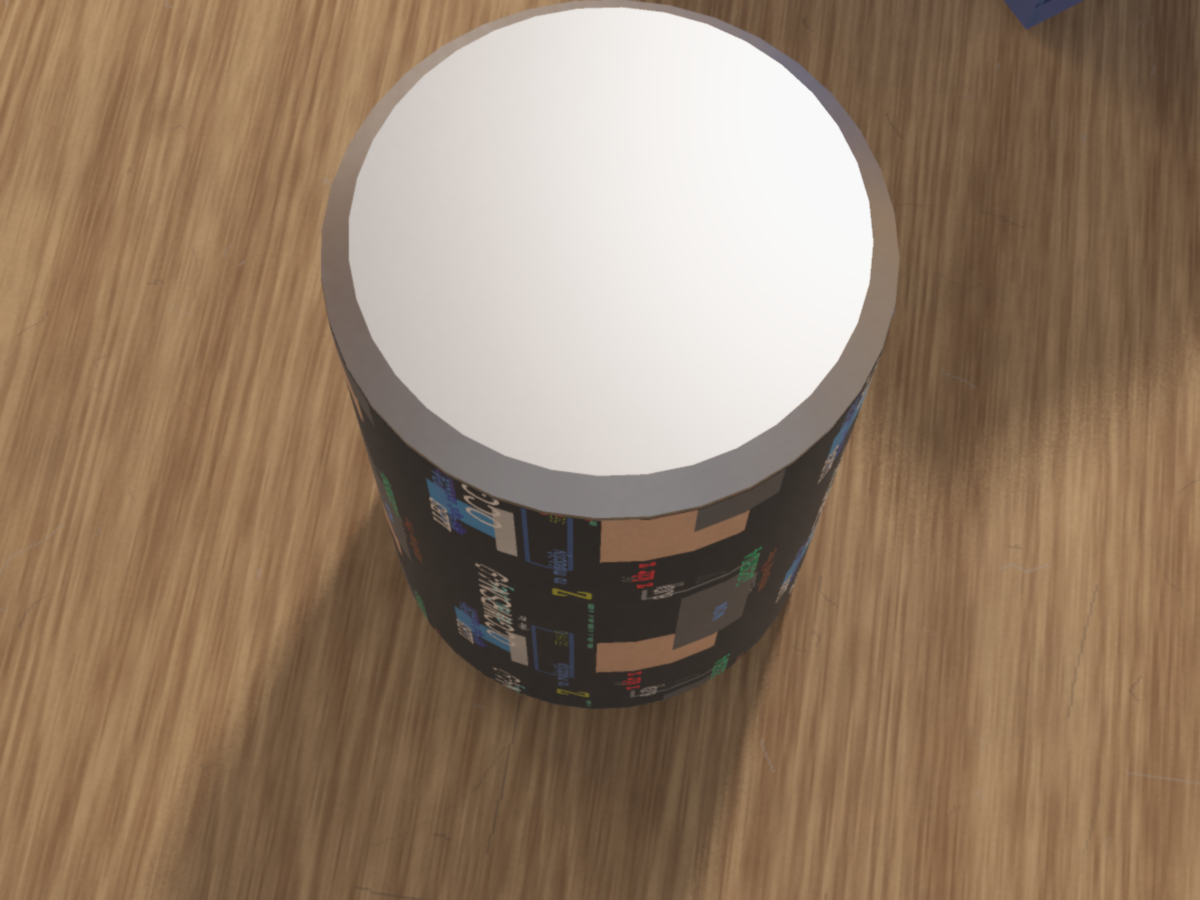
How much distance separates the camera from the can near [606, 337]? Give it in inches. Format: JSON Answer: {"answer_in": 9.0}
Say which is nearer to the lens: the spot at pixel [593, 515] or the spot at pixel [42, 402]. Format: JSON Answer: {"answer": "spot at pixel [593, 515]"}
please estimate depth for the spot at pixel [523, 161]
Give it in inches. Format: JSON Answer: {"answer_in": 9.4}
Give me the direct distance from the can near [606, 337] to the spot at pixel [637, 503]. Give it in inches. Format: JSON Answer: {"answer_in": 0.8}
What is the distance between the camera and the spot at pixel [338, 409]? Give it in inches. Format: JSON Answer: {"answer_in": 13.5}
